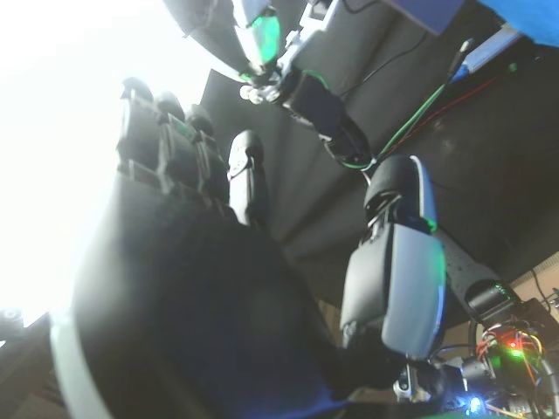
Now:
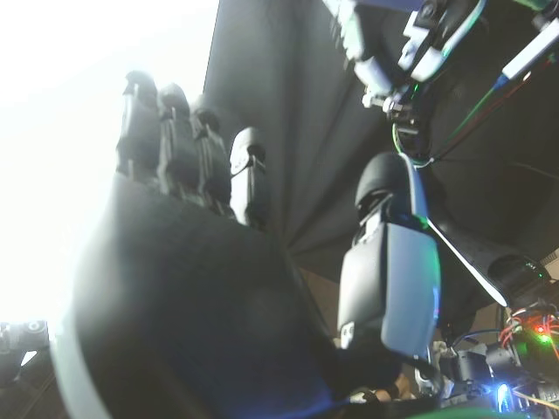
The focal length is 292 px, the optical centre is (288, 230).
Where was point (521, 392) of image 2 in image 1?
[492, 405]
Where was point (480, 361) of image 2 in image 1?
[456, 374]
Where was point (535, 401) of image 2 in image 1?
[506, 413]
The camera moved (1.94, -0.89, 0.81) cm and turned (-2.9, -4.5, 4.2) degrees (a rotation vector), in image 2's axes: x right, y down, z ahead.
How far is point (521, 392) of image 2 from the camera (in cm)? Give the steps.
Match in image 1: (492, 405)
Lens distortion: too large to triangulate
Depth ≈ 28.1 cm
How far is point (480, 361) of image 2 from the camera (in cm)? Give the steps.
Match in image 1: (456, 374)
Lens distortion: too large to triangulate
Depth ≈ 30.6 cm
